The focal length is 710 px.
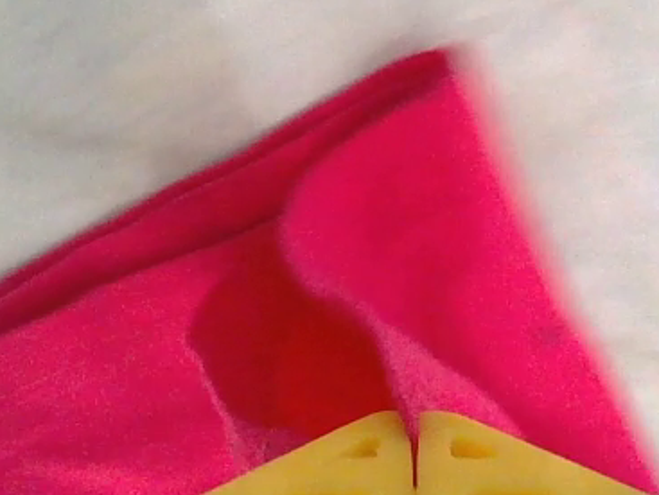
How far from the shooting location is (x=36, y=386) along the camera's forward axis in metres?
0.168

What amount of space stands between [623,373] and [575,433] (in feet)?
0.087

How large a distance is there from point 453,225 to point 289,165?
48mm

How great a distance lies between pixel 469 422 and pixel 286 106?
0.315 ft

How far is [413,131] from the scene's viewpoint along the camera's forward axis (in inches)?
6.75

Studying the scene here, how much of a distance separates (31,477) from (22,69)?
0.096 meters

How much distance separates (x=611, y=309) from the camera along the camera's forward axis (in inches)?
8.66

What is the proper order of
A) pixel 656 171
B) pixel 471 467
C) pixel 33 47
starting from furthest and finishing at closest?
pixel 656 171 → pixel 33 47 → pixel 471 467

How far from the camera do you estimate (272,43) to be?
0.154 metres

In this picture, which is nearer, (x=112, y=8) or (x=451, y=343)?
(x=112, y=8)

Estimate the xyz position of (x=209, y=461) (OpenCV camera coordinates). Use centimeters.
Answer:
(-3.0, 5.4, 18.9)

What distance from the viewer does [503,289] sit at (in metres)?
0.198

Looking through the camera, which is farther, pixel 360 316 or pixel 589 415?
pixel 589 415

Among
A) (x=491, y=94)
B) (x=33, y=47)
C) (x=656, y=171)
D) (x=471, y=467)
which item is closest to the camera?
(x=471, y=467)

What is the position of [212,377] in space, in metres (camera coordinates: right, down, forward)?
(-0.028, 0.032, 0.181)

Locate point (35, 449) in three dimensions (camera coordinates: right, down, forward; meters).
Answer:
(-0.067, 0.046, 0.175)

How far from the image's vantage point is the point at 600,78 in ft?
0.597

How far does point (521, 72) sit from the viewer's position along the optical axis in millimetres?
174

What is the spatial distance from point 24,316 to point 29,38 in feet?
0.197

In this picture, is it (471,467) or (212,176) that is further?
(212,176)

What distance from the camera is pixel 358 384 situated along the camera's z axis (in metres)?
0.187

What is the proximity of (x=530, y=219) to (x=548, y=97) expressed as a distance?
3.5cm

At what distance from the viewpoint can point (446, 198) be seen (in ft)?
0.595
